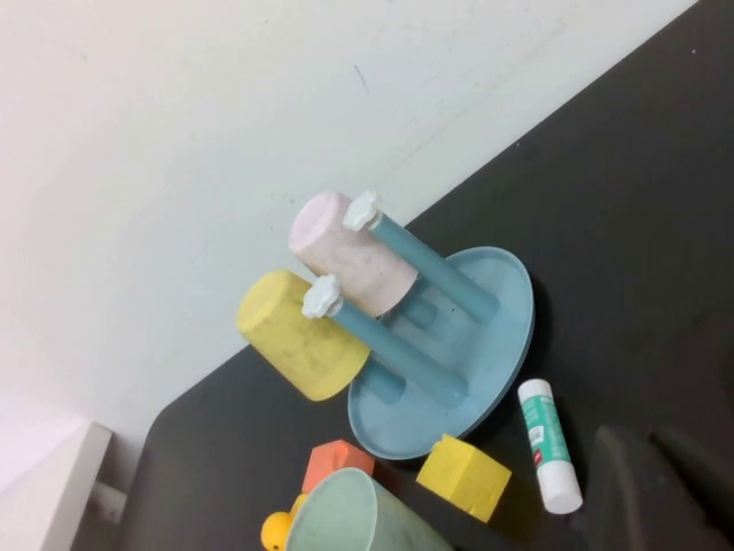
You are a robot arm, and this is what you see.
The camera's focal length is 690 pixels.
camera to the spot at (273, 180) distance pls
=> 56.6 cm
Is the spot at (449, 432) less than 75 cm out from the lens?
=> Yes
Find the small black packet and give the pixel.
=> No small black packet visible
